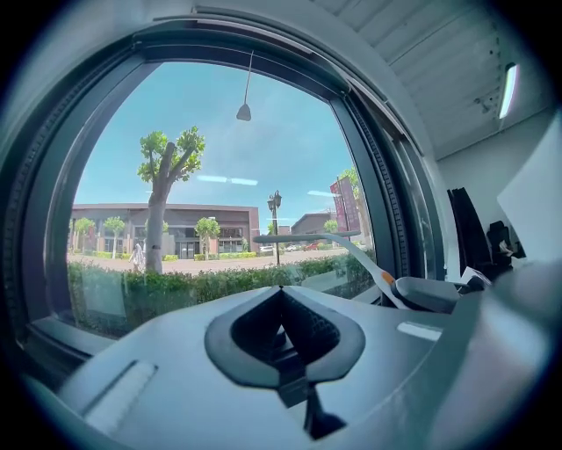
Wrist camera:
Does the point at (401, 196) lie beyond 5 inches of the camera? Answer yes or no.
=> Yes.
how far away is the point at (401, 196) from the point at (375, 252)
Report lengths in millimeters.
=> Approx. 173 millimeters.
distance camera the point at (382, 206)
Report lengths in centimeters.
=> Approx. 31.0 centimeters.
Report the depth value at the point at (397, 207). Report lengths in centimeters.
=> Approx. 28.1 centimeters.
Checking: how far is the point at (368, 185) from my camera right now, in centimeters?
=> Approx. 34.6 centimeters.
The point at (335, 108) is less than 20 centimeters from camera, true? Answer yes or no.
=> No.
